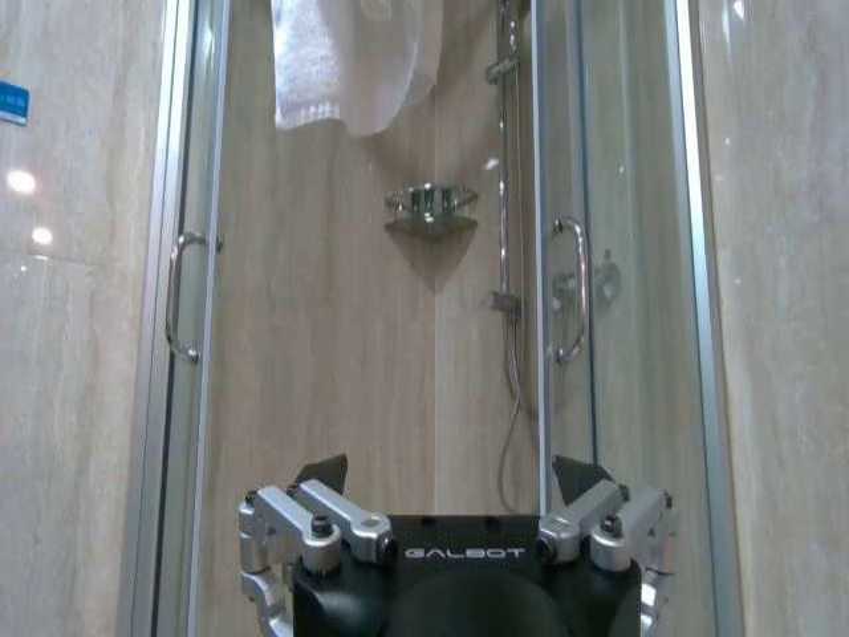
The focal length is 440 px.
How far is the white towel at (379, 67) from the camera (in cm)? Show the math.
Real size ≈ 20.2 cm
Edges: (275, 67), (437, 67)
Apparent size = 437 - 275 = 162 px
Distance from the camera = focal length · real size / apparent size = 440 · 20.2 / 162 = 54.9 cm
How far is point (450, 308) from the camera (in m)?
1.522
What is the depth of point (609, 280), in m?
1.044
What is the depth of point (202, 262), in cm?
71.4
